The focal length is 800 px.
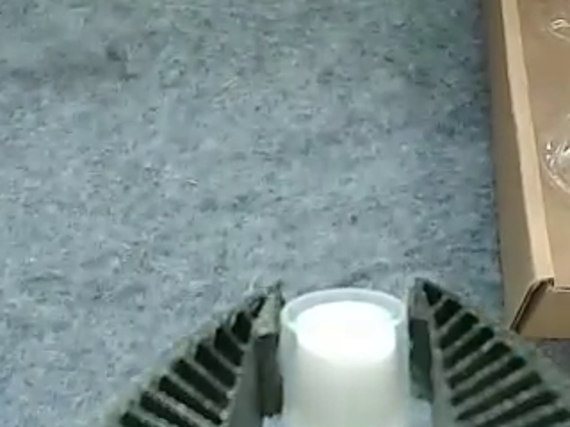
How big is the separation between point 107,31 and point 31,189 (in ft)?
0.229

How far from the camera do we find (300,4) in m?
0.306

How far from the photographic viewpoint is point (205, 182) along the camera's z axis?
0.271 meters

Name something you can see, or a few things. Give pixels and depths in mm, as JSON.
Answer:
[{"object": "cardboard box", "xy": [522, 175], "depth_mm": 219}]

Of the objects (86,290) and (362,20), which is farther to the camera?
(362,20)

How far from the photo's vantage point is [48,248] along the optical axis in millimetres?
263

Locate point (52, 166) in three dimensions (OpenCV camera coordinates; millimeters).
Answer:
(-78, -16, 277)

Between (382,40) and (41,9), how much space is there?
12.9 centimetres

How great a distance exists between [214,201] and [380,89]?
0.072 m

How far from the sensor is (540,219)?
211mm

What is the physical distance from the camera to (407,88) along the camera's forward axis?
0.285 m

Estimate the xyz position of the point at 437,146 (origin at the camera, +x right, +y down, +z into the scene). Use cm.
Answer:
(5.2, -2.3, 27.3)

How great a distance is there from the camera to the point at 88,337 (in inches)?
9.75

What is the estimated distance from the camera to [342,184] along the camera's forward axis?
0.879 feet

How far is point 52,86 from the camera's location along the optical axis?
29.3 cm

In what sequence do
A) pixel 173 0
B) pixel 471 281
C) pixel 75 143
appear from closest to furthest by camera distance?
pixel 471 281 < pixel 75 143 < pixel 173 0

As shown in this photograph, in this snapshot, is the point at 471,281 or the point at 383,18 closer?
the point at 471,281

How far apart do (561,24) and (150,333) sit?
0.186 m
